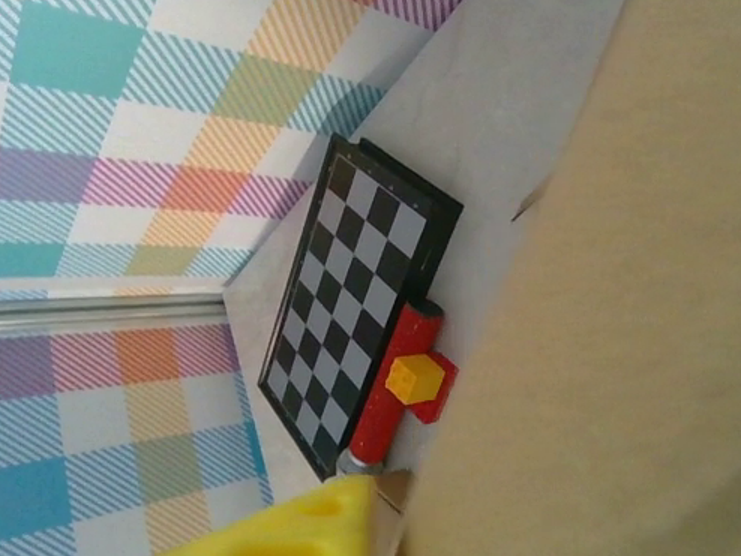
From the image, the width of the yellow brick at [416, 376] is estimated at 2.0in.
